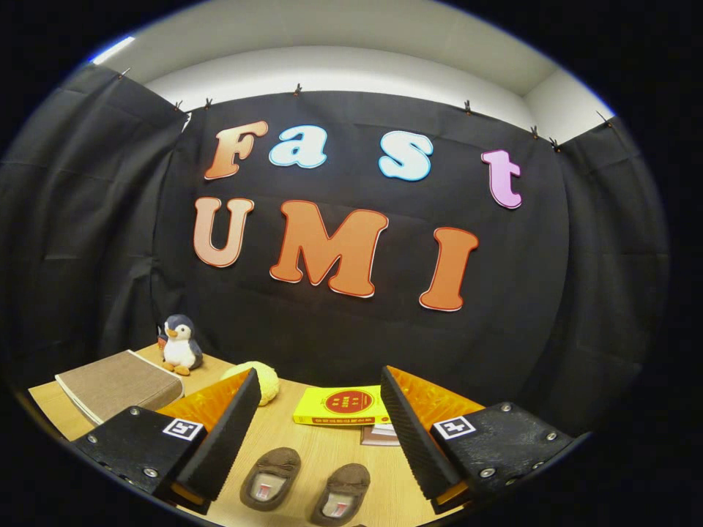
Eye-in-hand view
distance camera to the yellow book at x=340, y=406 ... 542 mm.
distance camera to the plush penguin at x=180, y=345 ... 590 mm.
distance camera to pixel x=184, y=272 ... 945 mm.
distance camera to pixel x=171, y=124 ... 977 mm.
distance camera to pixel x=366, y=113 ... 831 mm.
